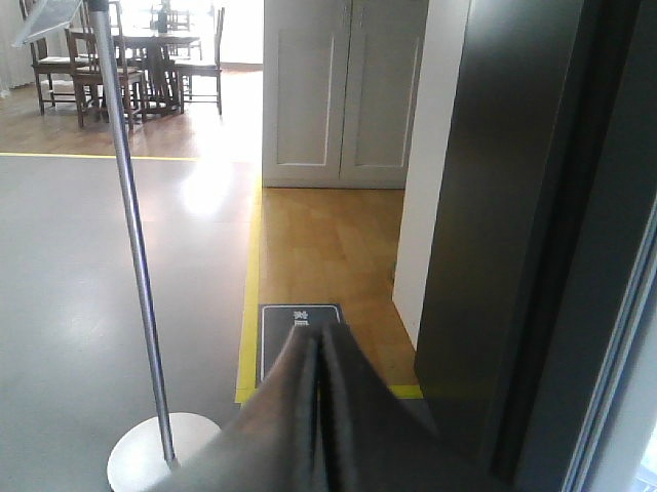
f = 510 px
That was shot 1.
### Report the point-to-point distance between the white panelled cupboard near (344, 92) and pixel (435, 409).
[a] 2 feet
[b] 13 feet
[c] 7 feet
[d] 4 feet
[c]

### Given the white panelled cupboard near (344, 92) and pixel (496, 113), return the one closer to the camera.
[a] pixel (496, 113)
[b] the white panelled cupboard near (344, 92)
[a]

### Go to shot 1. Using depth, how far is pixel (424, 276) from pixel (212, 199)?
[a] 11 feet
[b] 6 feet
[b]

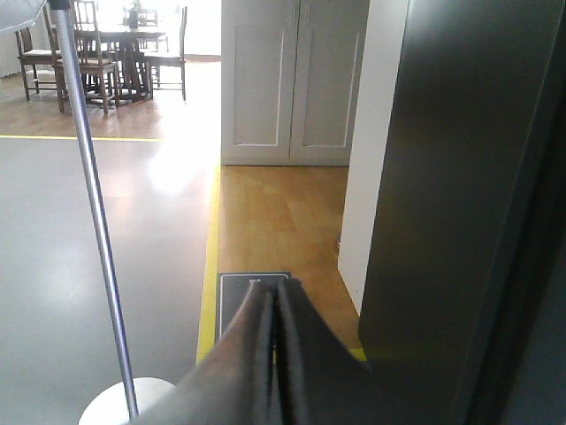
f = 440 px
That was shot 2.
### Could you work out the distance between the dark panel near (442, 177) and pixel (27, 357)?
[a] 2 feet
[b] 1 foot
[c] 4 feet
[c]

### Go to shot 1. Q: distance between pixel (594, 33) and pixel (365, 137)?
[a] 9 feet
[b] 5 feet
[a]

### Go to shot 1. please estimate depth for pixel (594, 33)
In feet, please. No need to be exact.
1 foot

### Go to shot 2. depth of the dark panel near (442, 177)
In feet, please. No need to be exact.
3 feet

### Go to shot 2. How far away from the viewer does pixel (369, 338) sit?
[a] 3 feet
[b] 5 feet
[b]

